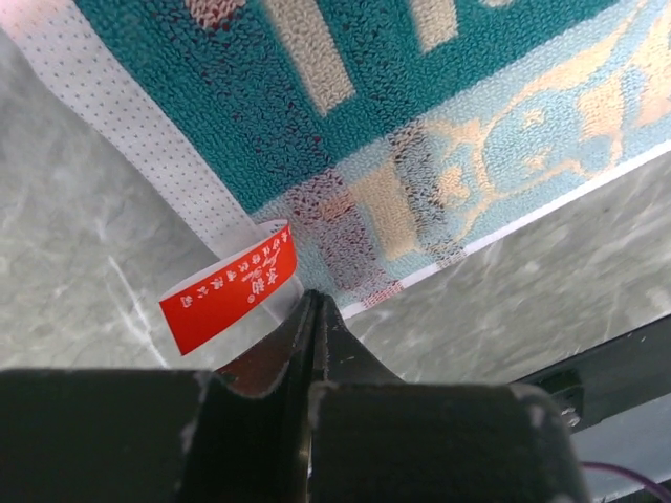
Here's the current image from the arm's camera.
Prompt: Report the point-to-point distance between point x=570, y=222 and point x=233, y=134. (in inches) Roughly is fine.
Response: 5 inches

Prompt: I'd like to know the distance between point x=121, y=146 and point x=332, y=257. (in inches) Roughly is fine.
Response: 3 inches

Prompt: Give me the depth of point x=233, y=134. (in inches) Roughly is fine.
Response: 4 inches

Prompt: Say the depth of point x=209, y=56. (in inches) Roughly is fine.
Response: 3 inches

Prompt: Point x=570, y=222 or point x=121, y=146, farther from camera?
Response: point x=570, y=222

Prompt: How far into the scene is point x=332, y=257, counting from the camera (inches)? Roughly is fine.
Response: 5 inches

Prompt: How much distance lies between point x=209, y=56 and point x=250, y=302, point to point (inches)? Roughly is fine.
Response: 2 inches

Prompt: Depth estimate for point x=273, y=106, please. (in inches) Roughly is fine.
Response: 4 inches

